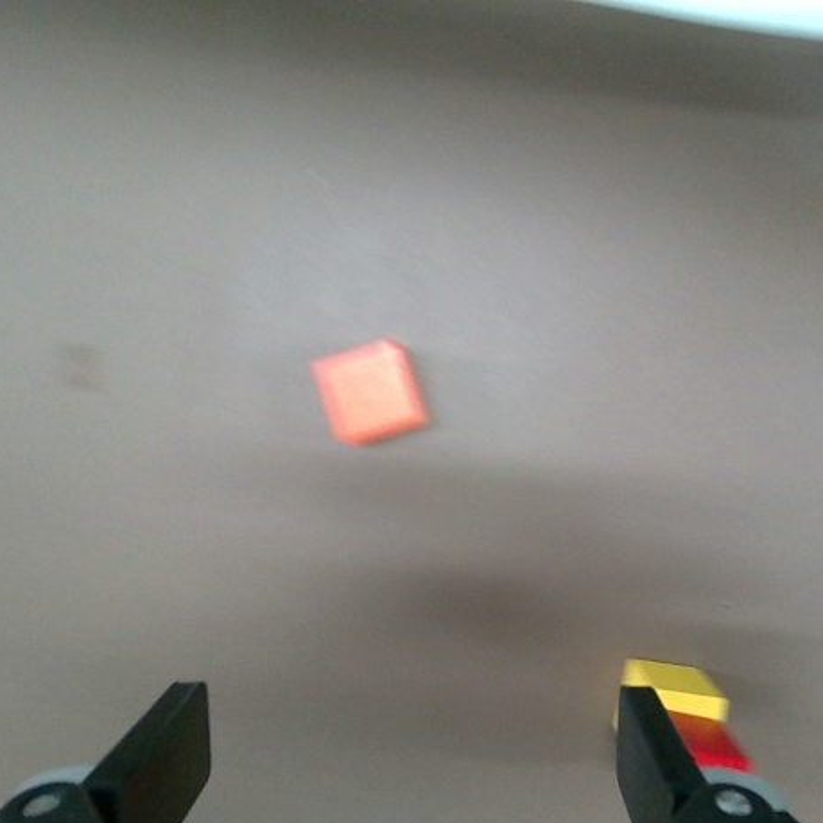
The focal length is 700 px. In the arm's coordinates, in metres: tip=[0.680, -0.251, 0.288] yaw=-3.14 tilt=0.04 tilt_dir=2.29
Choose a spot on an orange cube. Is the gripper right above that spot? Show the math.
Orange cube: at (370, 393)
Going straight down, the gripper lands at: (431, 479)
Error right in the image ~ -0.034 m
Error up in the image ~ 0.060 m
Image right, in the arm's axes = (cos(yaw), sin(yaw)) = (cos(-3.14), sin(-3.14)) = (-1.000, -0.002)
Image up, in the arm's axes = (-sin(yaw), cos(yaw)) = (0.002, -1.000)
Move = error right * image right + error up * image up = -0.034 * (-1.000, -0.002) + 0.060 * (0.002, -1.000) = (0.034, -0.060) m
Goal = tip + move = (0.680, -0.251) + (0.034, -0.060) = (0.714, -0.311) m
Length of the move = sqrt(0.034**2 + (-0.060)**2) = 0.069 m
Lined up (within 0.02 m)? 0.069 >= 0.02, so no
